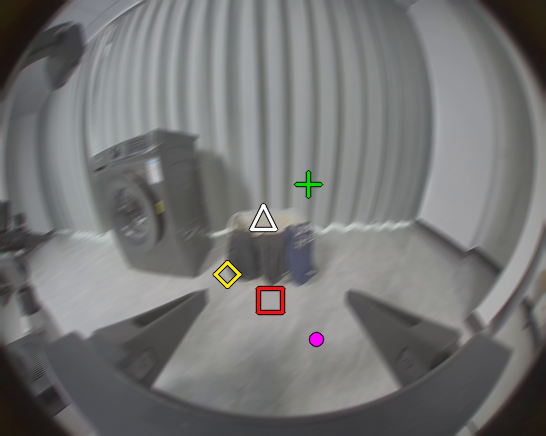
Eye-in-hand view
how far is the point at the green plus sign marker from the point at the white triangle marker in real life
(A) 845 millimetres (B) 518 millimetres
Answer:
B
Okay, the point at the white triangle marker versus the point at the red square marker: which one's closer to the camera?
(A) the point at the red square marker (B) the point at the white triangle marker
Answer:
A
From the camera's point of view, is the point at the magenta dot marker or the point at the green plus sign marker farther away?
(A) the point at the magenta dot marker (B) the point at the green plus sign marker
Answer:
B
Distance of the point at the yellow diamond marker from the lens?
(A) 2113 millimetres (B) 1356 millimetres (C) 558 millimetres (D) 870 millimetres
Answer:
D
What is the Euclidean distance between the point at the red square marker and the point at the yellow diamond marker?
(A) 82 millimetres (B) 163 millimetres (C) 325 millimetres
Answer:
C
